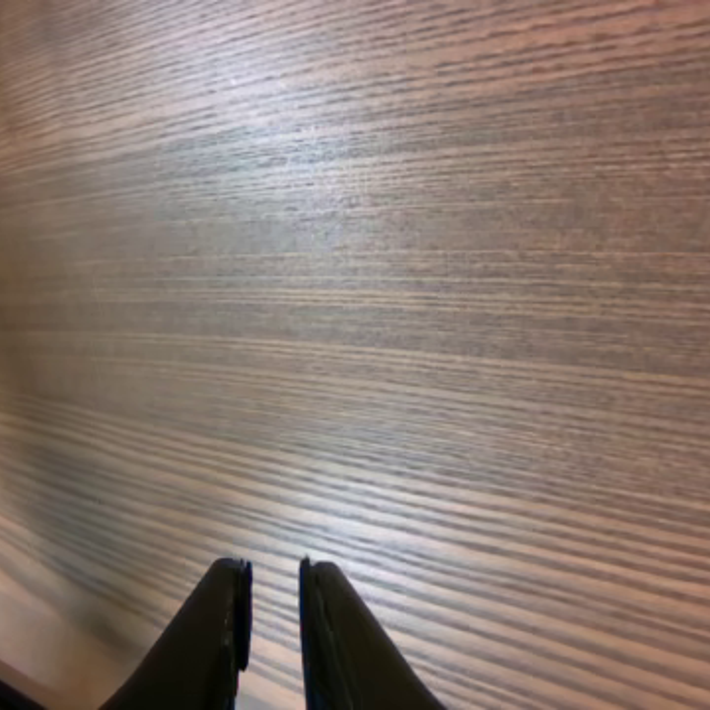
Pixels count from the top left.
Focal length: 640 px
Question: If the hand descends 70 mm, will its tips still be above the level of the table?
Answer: Yep.

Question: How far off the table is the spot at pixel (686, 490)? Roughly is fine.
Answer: Approx. 0 mm.

